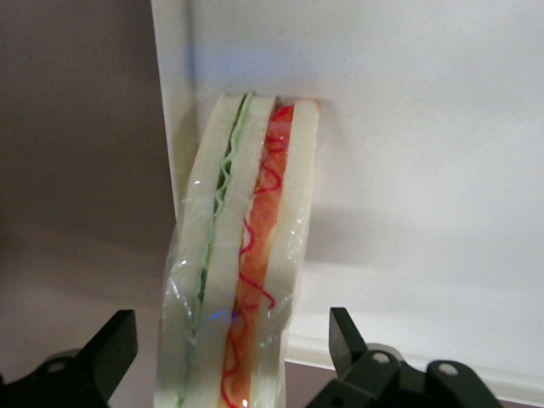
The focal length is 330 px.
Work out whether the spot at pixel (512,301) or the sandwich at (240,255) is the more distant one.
Looking at the spot at pixel (512,301) and the sandwich at (240,255), the one further back is the spot at pixel (512,301).

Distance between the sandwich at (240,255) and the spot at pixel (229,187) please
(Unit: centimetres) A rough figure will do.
From the sandwich at (240,255) to the spot at pixel (229,187) it is 3 centimeters.

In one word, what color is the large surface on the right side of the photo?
White

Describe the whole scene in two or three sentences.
A sandwich in clear plastic wrap, with green and orange-red layers between pale bread, stands against a white surface with a raised edge. A plain brownish-grey area is on the left. Two black gripper fingers reach in from the bottom of the view.

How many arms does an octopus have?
An octopus has eight arms.

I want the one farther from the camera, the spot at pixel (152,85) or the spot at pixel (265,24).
When the spot at pixel (152,85) and the spot at pixel (265,24) are compared by camera distance, the farther is the spot at pixel (152,85).

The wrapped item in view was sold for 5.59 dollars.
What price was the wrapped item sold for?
The wrapped item was sold for 5.59 dollars.

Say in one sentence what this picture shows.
The picture shows a plastic-wrapped sandwich by a white tray-like surface, with two black gripper fingers near it.

